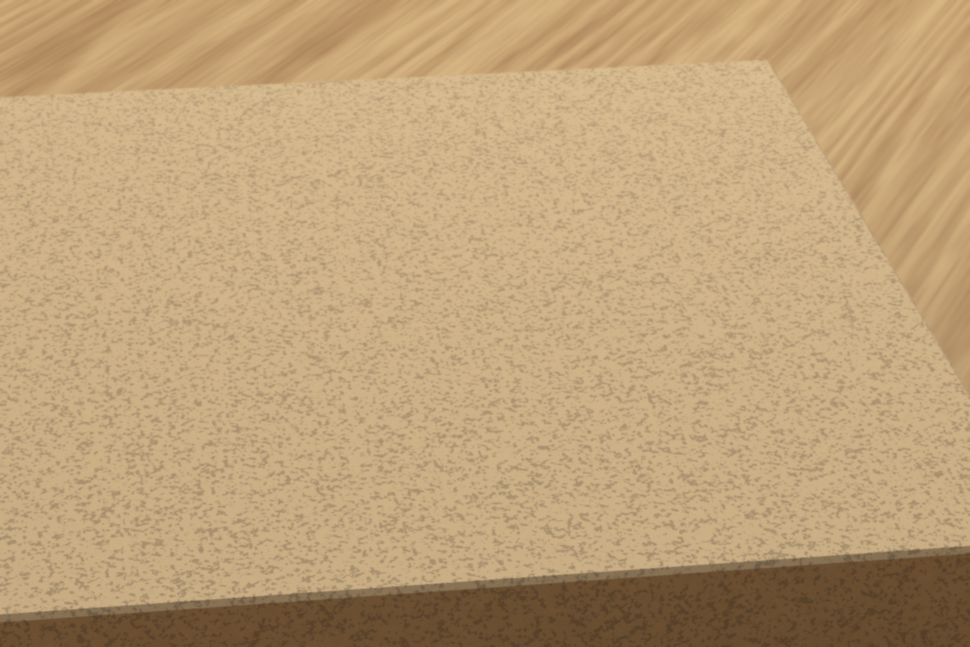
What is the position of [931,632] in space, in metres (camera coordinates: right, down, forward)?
(0.066, 0.046, 0.365)

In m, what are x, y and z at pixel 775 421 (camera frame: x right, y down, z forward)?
(0.046, 0.016, 0.391)

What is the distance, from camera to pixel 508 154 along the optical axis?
48.4 centimetres

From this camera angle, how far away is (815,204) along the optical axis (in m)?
0.463

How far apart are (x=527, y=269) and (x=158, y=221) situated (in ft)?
0.232

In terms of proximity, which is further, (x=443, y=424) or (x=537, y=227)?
(x=537, y=227)

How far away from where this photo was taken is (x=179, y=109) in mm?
504

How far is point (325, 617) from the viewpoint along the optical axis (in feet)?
1.149

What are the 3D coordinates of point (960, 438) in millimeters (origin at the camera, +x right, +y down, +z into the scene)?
(74, 18, 386)

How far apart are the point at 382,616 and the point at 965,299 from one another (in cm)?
19.4

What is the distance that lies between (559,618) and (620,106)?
0.570 ft

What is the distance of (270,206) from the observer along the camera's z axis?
463mm

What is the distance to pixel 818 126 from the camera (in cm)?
58.2

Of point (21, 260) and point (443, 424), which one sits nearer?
point (443, 424)

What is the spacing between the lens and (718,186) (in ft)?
1.541

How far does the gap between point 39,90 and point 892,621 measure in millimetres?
310

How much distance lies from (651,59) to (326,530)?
282 mm

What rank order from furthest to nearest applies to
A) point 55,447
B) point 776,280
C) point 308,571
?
point 776,280
point 55,447
point 308,571

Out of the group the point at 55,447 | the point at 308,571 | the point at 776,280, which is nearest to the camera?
the point at 308,571

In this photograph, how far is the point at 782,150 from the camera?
0.485m

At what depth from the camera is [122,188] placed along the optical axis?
0.470m

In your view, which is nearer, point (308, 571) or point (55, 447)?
point (308, 571)

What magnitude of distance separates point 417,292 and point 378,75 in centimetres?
18.9
